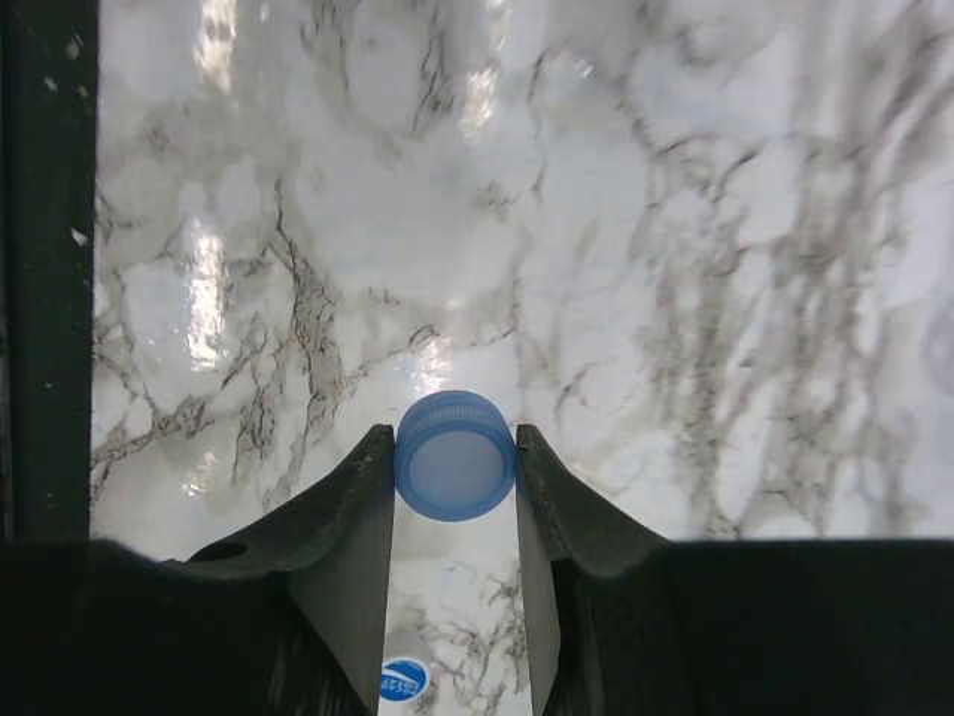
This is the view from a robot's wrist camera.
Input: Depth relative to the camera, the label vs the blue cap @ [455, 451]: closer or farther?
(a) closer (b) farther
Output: b
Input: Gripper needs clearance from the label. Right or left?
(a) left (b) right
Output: b
